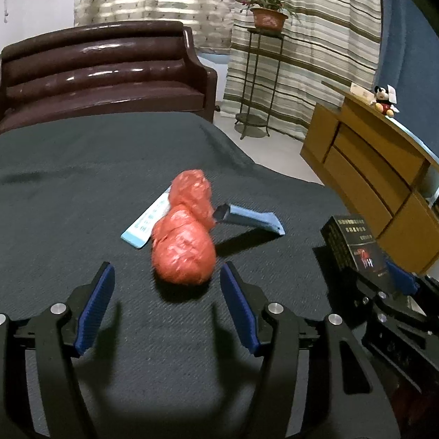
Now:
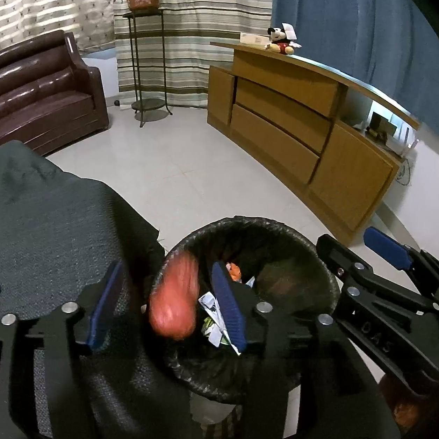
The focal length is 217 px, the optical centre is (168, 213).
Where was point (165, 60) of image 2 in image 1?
[275, 84]
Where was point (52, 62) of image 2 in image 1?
[167, 49]
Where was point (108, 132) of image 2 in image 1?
hidden
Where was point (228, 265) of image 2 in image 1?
hidden
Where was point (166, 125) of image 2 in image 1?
[263, 145]
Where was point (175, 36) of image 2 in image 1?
[288, 63]
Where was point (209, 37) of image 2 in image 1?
[320, 75]
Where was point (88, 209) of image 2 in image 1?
[341, 211]
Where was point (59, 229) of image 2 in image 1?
[330, 217]
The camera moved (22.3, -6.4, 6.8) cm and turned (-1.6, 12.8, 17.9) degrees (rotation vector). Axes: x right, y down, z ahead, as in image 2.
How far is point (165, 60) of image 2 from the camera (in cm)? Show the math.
Same point in image 1: (275, 84)
Lens distortion: too large to triangulate
Depth ≈ 149.6 cm
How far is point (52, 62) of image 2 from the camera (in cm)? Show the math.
Same point in image 1: (167, 49)
Lens distortion: too large to triangulate
Depth ≈ 135.0 cm
